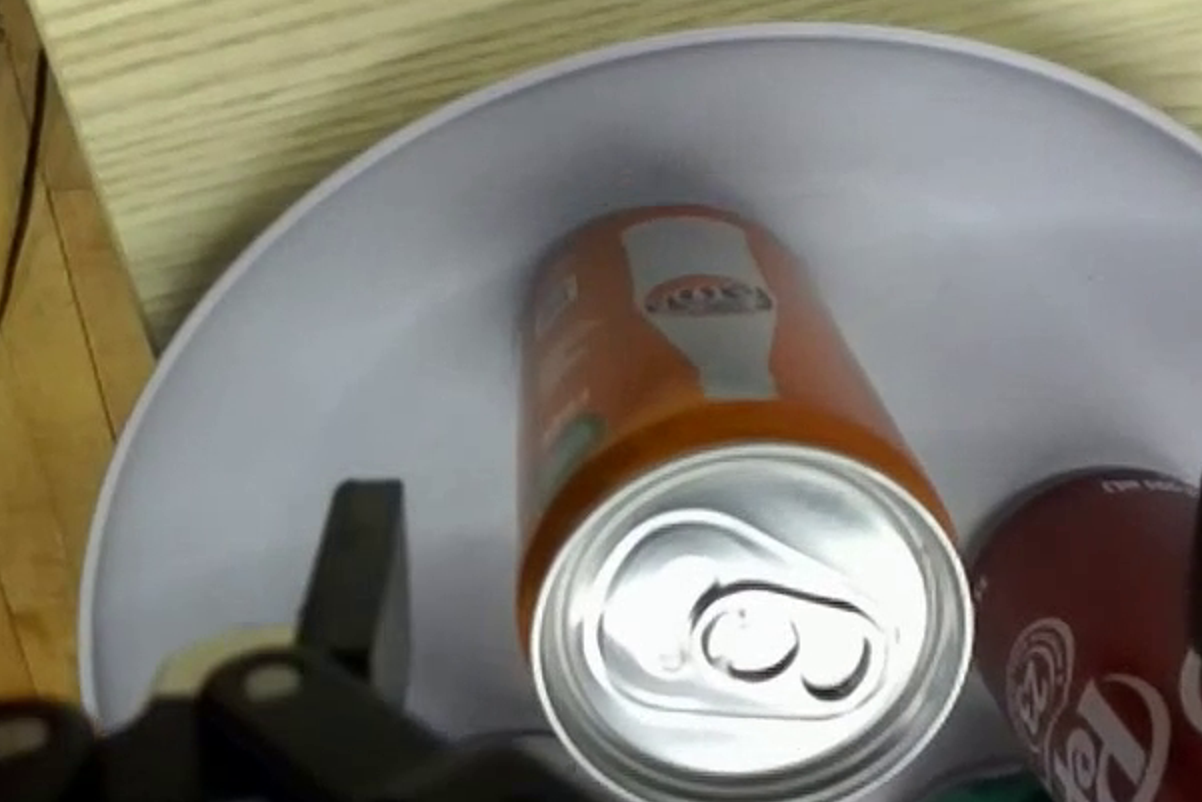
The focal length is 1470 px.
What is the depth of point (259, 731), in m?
0.11
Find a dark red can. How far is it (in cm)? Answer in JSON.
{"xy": [1157, 759], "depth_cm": 22.0}
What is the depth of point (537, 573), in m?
0.17
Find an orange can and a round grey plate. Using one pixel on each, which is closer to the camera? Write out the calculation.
Orange can: pixel (747, 609), depth ≈ 17.3 cm
Round grey plate: pixel (1095, 309), depth ≈ 27.0 cm
Depths: 17.3 < 27.0
Closer to the camera: orange can
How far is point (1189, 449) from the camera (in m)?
0.28
